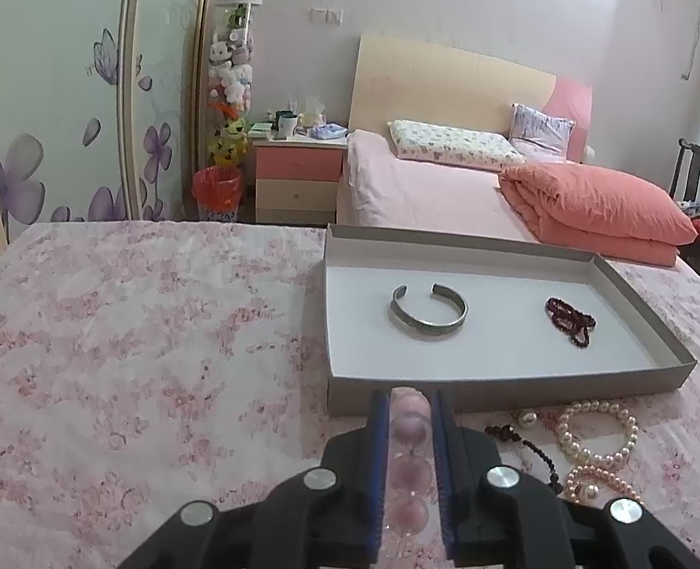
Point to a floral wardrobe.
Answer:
[52,105]

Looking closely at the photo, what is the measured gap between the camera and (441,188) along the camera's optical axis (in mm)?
1548

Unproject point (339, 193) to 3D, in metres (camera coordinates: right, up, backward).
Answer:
(-0.057, 0.438, -1.927)

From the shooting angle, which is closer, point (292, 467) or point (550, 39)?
point (292, 467)

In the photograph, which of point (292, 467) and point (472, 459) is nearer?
point (472, 459)

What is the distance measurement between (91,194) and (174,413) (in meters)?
1.266

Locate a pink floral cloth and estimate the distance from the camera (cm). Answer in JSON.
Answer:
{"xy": [117, 400], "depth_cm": 23.4}

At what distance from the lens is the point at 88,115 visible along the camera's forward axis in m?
1.030

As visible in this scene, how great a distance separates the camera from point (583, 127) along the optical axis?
211.3cm

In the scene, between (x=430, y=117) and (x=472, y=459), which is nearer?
(x=472, y=459)

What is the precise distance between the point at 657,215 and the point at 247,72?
6.549 ft

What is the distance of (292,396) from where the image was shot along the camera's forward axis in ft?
0.847

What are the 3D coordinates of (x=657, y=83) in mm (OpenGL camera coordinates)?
(2122, 1510, -1989)

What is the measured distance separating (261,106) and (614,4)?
7.682ft

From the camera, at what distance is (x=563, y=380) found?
0.241 meters

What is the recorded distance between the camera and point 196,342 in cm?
29.0

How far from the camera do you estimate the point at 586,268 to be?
1.420 feet

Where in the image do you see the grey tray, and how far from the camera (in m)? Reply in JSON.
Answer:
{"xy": [504, 384], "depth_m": 0.238}

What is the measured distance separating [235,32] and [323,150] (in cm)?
80.0

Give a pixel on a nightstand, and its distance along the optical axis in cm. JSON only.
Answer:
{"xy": [298, 170], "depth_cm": 197.0}

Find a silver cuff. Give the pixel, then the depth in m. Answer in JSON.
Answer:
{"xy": [429, 312], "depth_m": 0.347}

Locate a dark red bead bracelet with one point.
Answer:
(570, 319)

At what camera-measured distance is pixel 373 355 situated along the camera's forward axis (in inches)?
11.69
